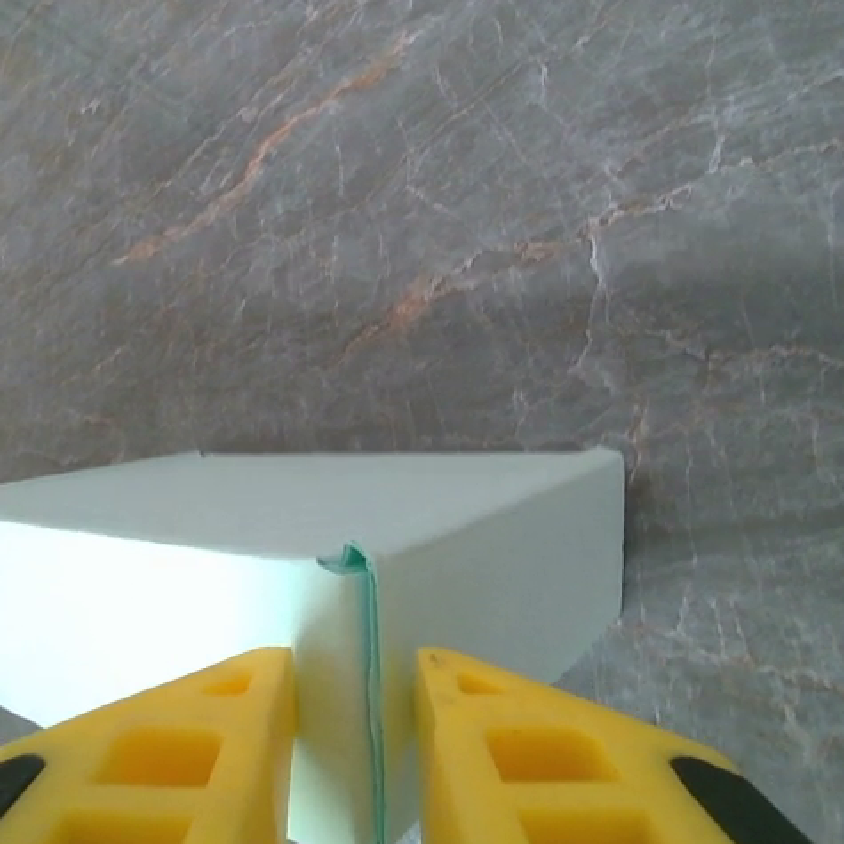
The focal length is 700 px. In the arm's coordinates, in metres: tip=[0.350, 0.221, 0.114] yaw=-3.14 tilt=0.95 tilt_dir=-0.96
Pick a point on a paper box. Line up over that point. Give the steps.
Paper box: at (86, 587)
Going straight down, the gripper lands at: (358, 681)
Gap right in the image ~ -0.055 m
Gap up in the image ~ 0.013 m
Image right, in the arm's axes = (cos(yaw), sin(yaw)) = (cos(-3.14), sin(-3.14)) = (-1.000, -0.002)
Image up, in the arm's axes = (-sin(yaw), cos(yaw)) = (0.002, -1.000)
Move = gap right * image right + gap up * image up = -0.055 * (-1.000, -0.002) + 0.013 * (0.002, -1.000) = (0.055, -0.013) m
New position = tip + move = (0.350, 0.221) + (0.055, -0.013) = (0.405, 0.208) m
Distance to move = sqrt(0.055**2 + (-0.013)**2) = 0.057 m
Lined up to begin with (within 0.02 m)? 0.057 >= 0.02, so no
